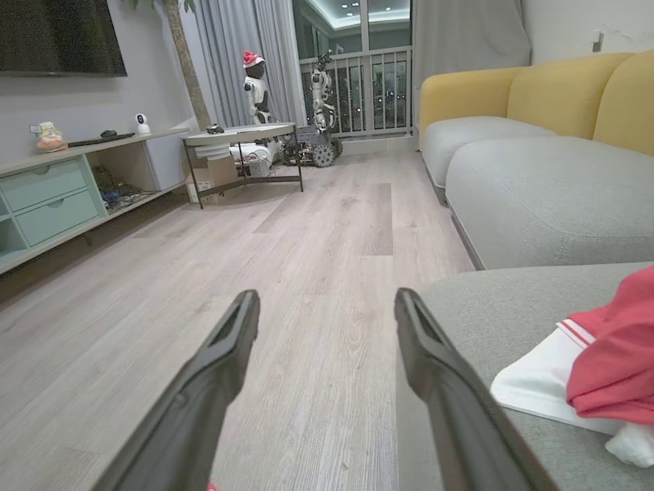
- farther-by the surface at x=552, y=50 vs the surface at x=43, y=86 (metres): 0.62
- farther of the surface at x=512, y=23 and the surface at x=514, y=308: surface at x=512, y=23
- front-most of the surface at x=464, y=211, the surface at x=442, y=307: surface at x=442, y=307
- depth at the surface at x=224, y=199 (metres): 2.48
